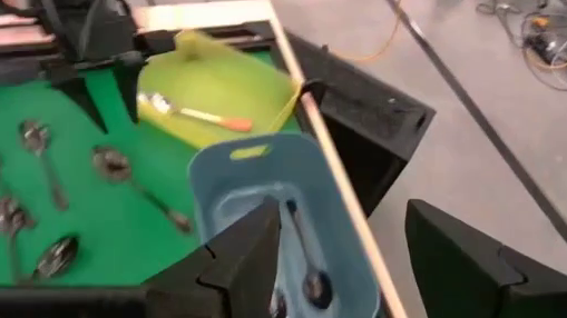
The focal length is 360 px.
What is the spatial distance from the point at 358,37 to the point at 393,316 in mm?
1915

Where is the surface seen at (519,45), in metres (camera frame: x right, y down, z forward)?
(1.567, -0.758, 2.286)

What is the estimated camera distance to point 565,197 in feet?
5.45

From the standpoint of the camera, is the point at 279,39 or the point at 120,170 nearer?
the point at 120,170

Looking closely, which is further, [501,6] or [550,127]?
[501,6]

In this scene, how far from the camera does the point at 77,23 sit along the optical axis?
38.8cm

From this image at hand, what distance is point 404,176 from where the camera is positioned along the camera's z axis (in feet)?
5.36

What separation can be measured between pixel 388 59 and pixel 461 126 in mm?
566

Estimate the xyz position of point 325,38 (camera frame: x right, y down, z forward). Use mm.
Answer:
(249, -705, 2092)

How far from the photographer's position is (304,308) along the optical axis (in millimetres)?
505

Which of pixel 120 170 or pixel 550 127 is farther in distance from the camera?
pixel 550 127

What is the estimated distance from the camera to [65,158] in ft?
1.95

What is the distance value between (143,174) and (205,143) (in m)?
0.11

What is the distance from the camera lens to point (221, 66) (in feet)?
2.35

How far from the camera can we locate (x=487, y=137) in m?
1.82

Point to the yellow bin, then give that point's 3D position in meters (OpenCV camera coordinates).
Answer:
[223, 87], at (-0.115, -0.139, 0.707)

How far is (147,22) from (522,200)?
1.72m

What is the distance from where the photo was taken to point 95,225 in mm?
544

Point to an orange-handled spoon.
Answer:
(195,115)
